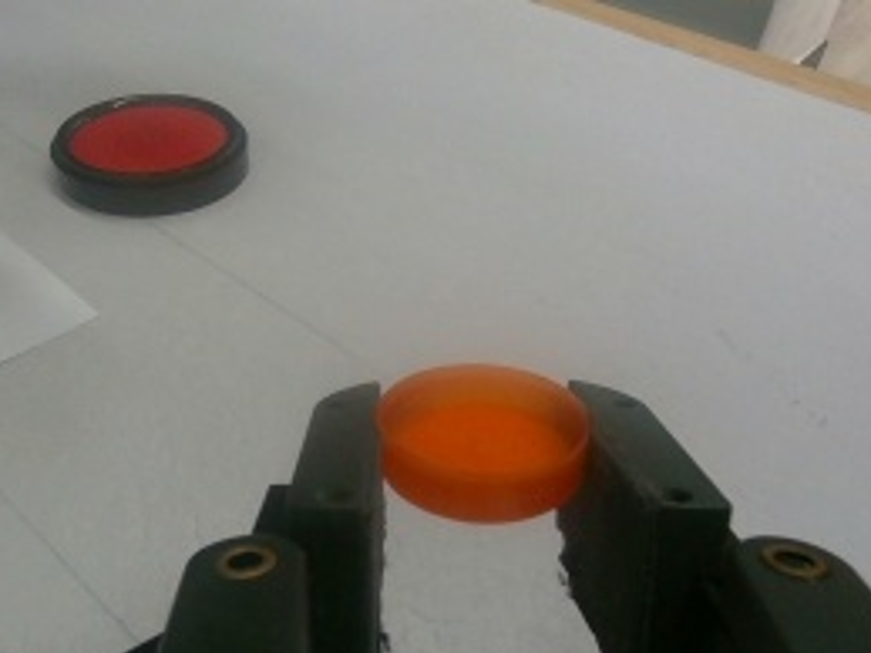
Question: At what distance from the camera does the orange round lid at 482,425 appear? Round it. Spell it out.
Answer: eight centimetres

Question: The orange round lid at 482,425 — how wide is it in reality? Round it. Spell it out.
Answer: two centimetres

